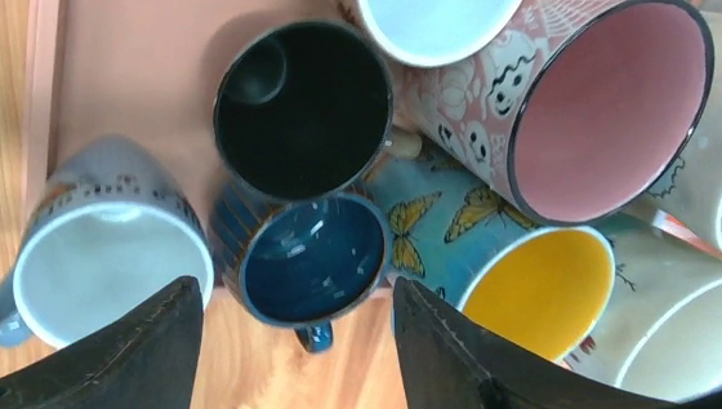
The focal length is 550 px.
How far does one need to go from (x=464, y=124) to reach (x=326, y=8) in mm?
95

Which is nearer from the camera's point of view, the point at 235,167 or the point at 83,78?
the point at 235,167

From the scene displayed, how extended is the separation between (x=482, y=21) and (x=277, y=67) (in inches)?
3.80

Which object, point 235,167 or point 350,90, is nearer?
point 235,167

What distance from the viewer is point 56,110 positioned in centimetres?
22.8

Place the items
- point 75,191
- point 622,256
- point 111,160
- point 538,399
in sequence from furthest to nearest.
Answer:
1. point 622,256
2. point 111,160
3. point 75,191
4. point 538,399

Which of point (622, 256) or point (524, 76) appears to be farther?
point (622, 256)

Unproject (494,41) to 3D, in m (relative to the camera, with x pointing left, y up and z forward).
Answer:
(-0.047, 0.059, 0.209)

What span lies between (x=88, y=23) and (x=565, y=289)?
24.5 cm

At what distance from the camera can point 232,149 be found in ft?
0.682

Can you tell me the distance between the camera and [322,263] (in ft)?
0.950

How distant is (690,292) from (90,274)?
258 millimetres

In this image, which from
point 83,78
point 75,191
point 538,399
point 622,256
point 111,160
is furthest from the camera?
point 622,256

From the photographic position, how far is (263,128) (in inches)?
9.88

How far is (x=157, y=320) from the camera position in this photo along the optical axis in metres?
0.105

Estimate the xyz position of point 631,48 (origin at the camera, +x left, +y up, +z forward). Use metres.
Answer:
(-0.104, 0.060, 0.229)

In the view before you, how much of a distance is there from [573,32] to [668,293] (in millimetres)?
136

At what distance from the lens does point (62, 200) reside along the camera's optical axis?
186 mm

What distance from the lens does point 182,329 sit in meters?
0.122

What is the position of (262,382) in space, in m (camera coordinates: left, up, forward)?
(0.072, -0.128, 0.388)

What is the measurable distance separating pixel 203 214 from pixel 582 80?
0.192 m

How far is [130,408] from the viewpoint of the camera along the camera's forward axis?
85mm

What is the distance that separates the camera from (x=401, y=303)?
0.143 m
